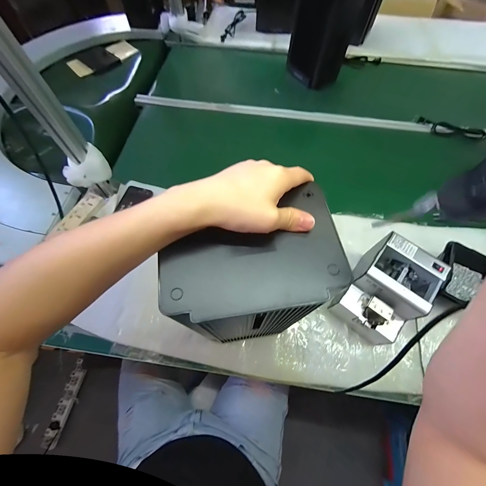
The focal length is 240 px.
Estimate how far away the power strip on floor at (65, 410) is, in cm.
112.1
